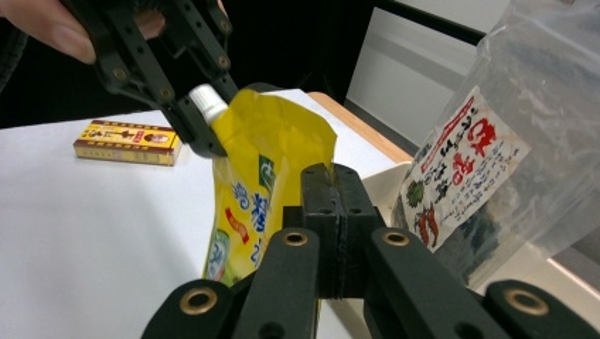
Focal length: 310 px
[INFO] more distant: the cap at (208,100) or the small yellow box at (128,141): the small yellow box
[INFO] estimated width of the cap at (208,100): 1.4 cm
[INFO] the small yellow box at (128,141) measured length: 12.5 cm
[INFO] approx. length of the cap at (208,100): 2.1 cm
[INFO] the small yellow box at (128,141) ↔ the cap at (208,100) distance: 28.8 cm
